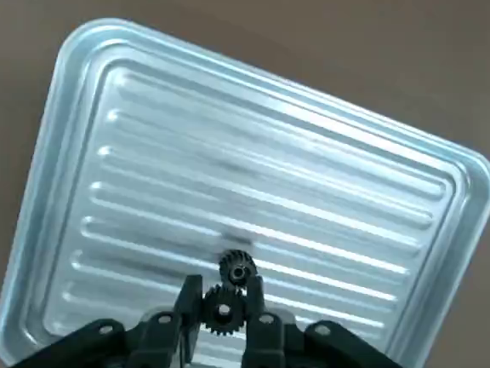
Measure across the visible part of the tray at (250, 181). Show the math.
Actual size ≈ 25.5 cm
Edges: (27, 183), (457, 285)
Size in pixels = sqrt((457 - 27)^2 + (285 - 183)^2) = 442 px
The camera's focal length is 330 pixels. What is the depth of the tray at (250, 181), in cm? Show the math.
Distance from the camera = focal length * actual size / size in pixels = 330 * 25.5 / 442 = 19.0 cm
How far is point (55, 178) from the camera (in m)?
0.17
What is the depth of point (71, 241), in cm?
18.1
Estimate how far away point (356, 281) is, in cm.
20.8
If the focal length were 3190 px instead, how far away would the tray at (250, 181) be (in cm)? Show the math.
Distance from the camera = focal length * actual size / size in pixels = 3190 * 25.5 / 442 = 184.0 cm
